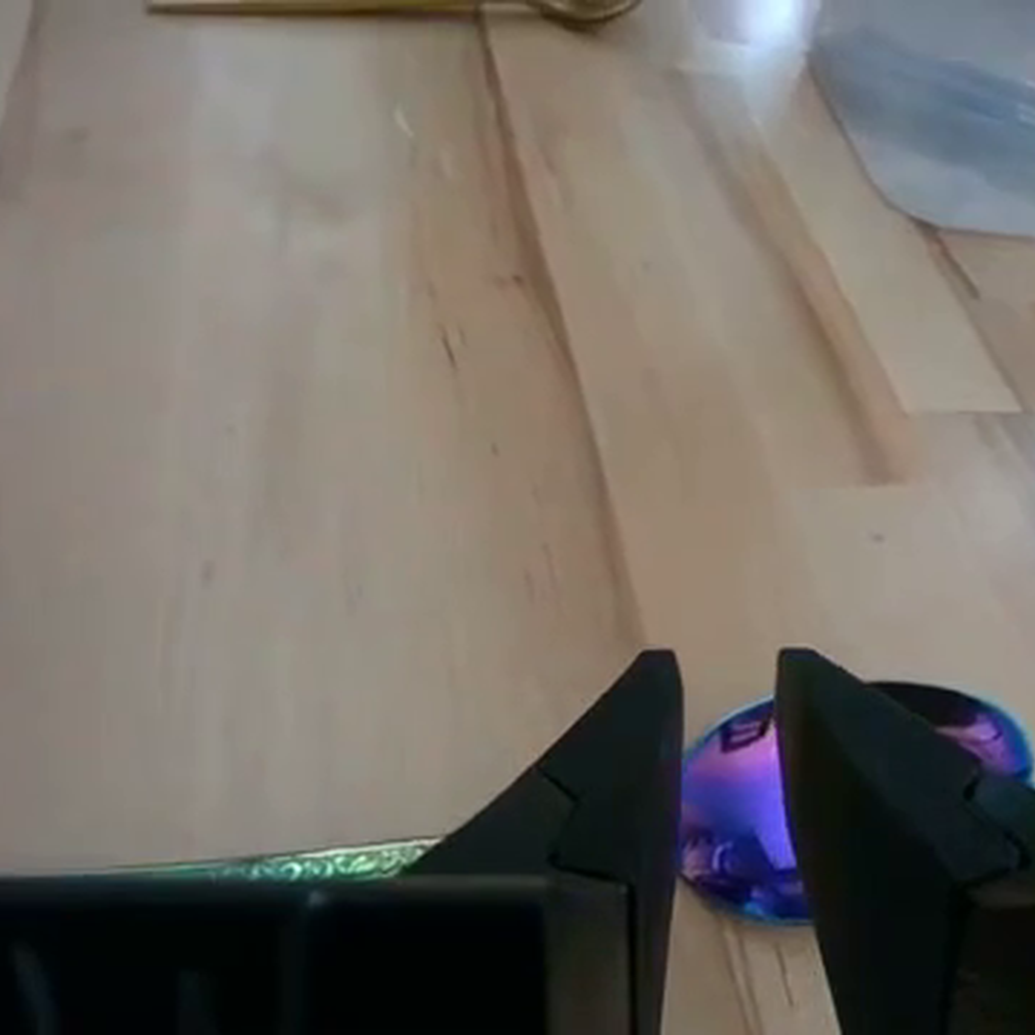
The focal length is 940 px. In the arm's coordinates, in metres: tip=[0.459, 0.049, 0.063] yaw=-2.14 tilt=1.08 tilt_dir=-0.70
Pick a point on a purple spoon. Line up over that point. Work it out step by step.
Purple spoon: at (751, 815)
Where the gripper would land: (616, 889)
Gap right in the picture ≈ 0.020 m
Gap up in the picture ≈ 0.011 m
Picture right, in the arm's axes = (cos(yaw), sin(yaw)) = (cos(-2.14), sin(-2.14)) = (-0.539, -0.842)
Picture up, in the arm's axes = (-sin(yaw), cos(yaw)) = (0.842, -0.539)
Move = gap right × picture right + gap up × picture up = 0.020 × (-0.539, -0.842) + 0.011 × (0.842, -0.539) = (-0.002, -0.023) m
New position = tip + move = (0.459, 0.049) + (-0.002, -0.023) = (0.457, 0.026) m
Length of the move = √((-0.002)² + (-0.023)²) = 0.023 m
Lined up to begin with (within 0.02 m)? 0.023 ≥ 0.02, so no
